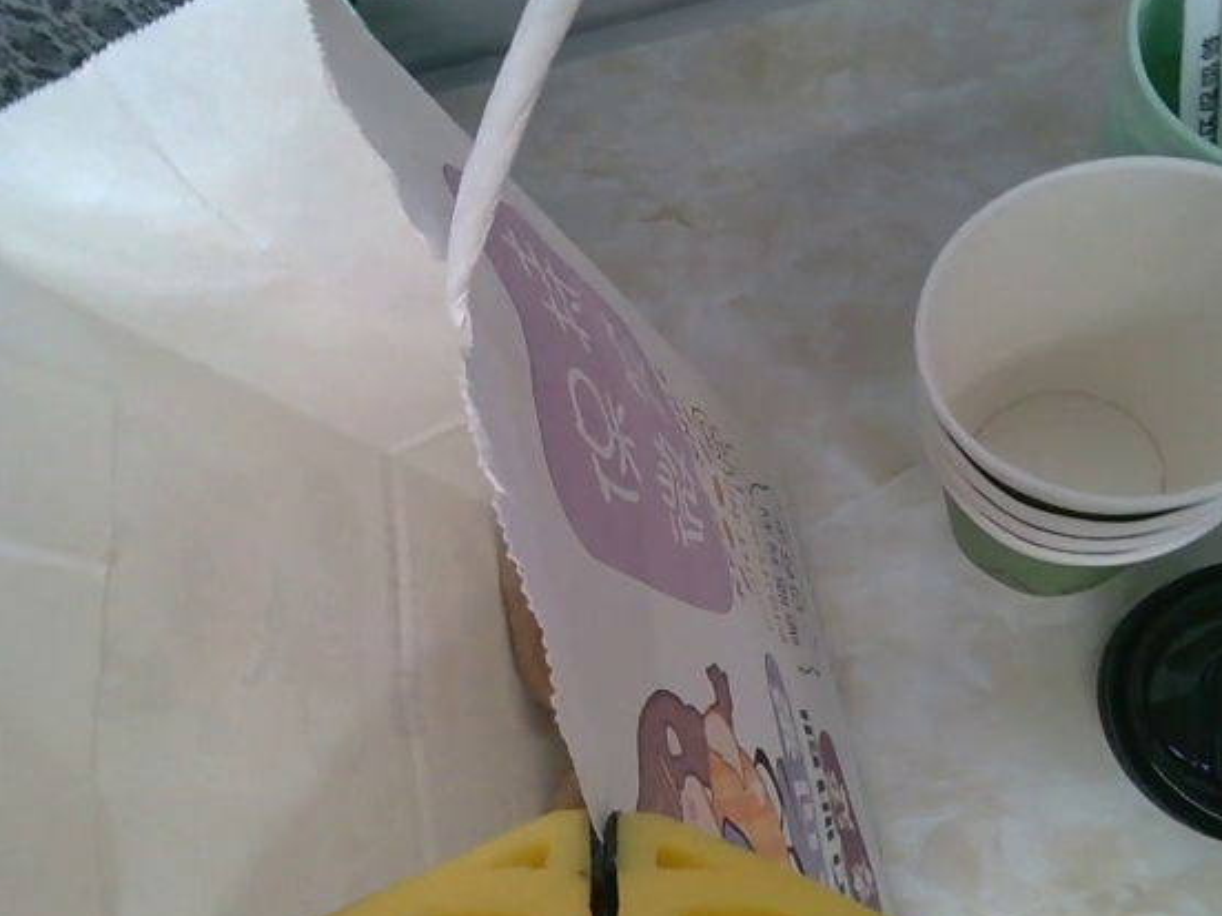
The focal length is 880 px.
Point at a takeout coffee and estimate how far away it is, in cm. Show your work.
Location: (1220, 704)
Edges: (1203, 568), (1203, 832)
Size in the image = 832 - 568 = 264 px
Physical size ~ 8.3 cm
Distance from the camera = focal length * physical size / size in the image = 880 * 8.3 / 264 = 27.7 cm
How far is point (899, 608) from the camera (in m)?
0.35
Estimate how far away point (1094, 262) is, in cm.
23.0
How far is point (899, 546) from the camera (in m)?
0.35
